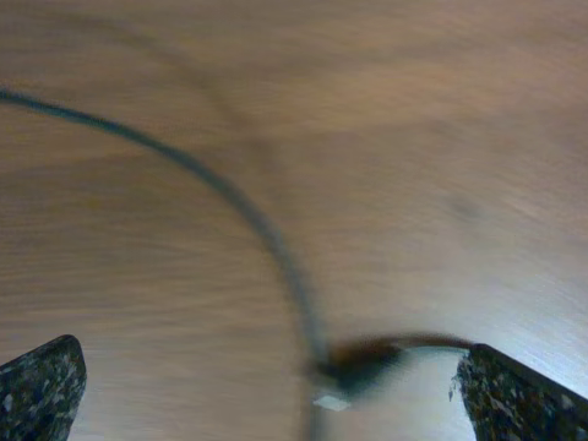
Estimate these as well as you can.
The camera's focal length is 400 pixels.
**Is the surface at column 546, row 159 more distant from the camera than 45 centimeters? Yes or no?**
No.

**distance from the surface at column 515, row 254 to the surface at column 545, row 85? Answer in a sentence.**
The 3D distance between the surface at column 515, row 254 and the surface at column 545, row 85 comes to 9.7 centimeters.

**How far into the scene is the surface at column 47, row 60, counting from the camera? Answer in a sentence.**
The surface at column 47, row 60 lies at roughly 22.0 centimeters from the camera.

**From this vantage point, how far off is the surface at column 545, row 85? Answer in a sentence.**
From the viewpoint of this photo, the surface at column 545, row 85 is 22.6 centimeters away.

**How far into the scene is the surface at column 121, row 358, counting from the camera? Answer in a sentence.**
The distance from the camera to the surface at column 121, row 358 is 22.3 centimeters.

**Can you estimate how far the surface at column 464, row 86 is from the surface at column 47, row 60? Answer in a sentence.**
Measured in 3D, the distance from the surface at column 47, row 60 to the surface at column 464, row 86 is 23.7 centimeters.

